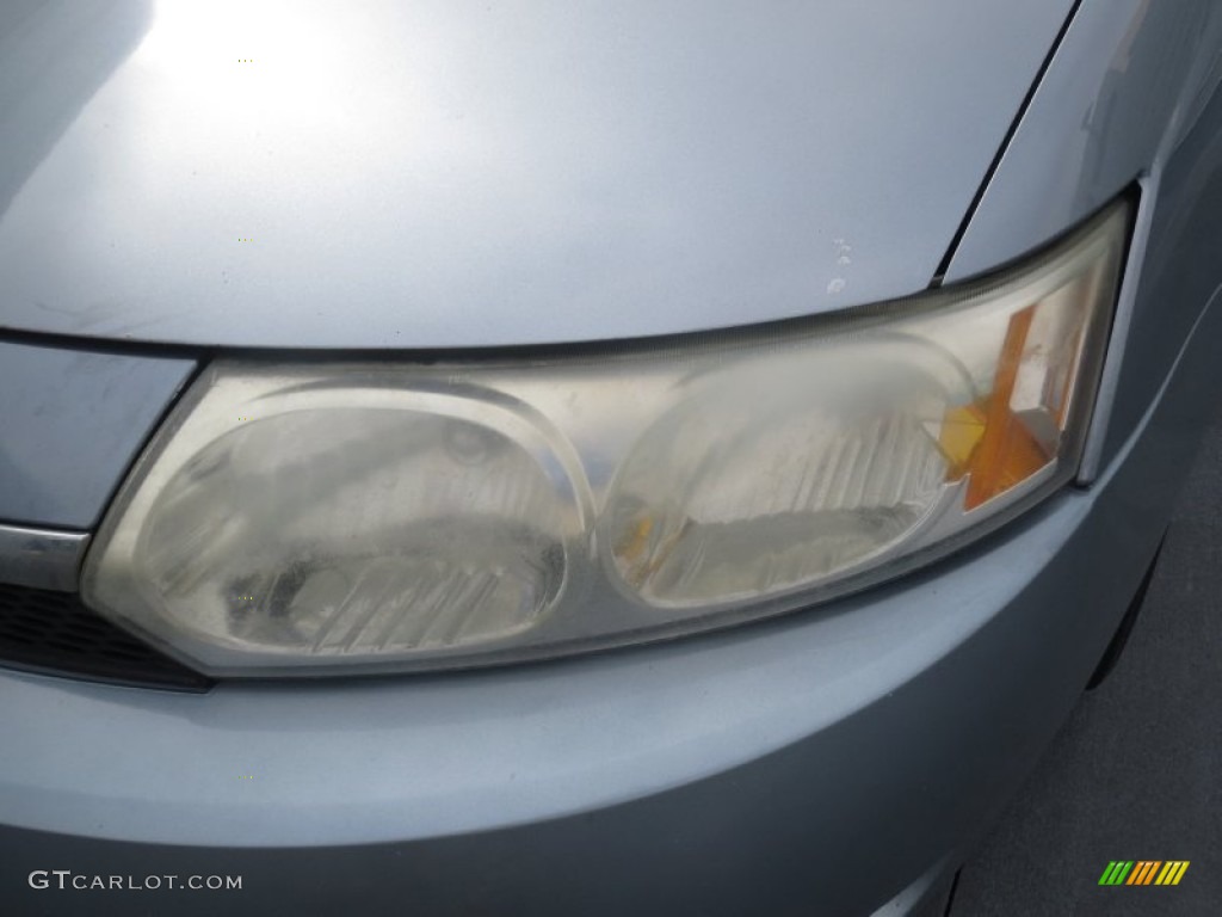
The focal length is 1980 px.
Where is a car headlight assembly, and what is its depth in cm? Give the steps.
Position in the image: (596, 475)
Edges: (82, 578), (1093, 388)
Size in pixels = √((1093 − 82)² + (578 − 388)²) = 1029 px
Physical size ≈ 48.0 cm
Distance from the camera = focal length × physical size ÷ size in pixels = 1980 × 48.0 ÷ 1029 = 92.4 cm
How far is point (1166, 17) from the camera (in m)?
1.056
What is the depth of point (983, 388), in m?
0.951
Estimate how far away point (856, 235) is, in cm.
91.9
